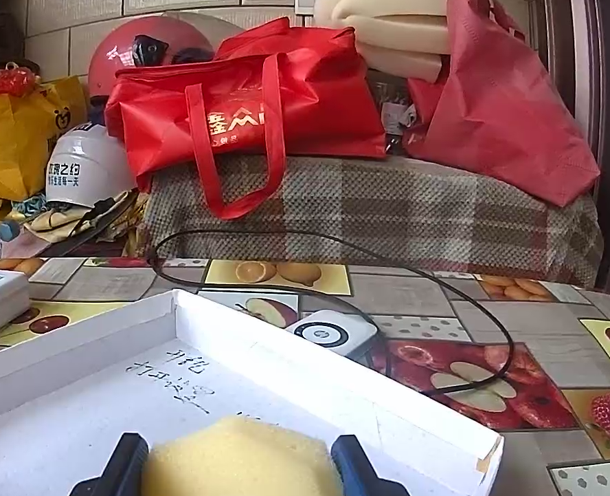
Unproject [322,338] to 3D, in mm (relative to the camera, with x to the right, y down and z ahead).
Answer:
(13, 66, 309)

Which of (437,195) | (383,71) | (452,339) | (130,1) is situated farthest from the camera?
(130,1)

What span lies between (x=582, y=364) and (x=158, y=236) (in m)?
0.577

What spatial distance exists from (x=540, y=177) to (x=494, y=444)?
477mm

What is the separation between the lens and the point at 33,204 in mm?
686

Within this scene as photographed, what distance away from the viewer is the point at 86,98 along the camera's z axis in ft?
2.659

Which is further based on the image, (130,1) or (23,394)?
(130,1)

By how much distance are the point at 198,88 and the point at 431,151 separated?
14.16 inches

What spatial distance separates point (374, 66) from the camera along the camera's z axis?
2.268 ft

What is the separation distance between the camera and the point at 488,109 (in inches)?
21.59

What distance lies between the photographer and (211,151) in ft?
1.805

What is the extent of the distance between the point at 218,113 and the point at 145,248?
0.231 meters

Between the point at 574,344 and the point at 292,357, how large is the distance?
297 millimetres

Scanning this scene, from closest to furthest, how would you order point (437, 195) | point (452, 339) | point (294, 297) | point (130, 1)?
point (452, 339)
point (294, 297)
point (437, 195)
point (130, 1)

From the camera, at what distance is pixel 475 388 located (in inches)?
11.16

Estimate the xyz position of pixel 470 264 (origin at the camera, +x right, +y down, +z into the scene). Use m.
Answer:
(0.243, 0.015, 0.589)

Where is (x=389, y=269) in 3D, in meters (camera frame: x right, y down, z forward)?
(0.100, 0.023, 0.494)

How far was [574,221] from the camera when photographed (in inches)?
21.55

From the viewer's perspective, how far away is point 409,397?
0.199 metres

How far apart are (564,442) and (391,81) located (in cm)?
65.7

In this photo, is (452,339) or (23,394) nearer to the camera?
(23,394)

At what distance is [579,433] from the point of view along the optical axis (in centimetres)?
23.6
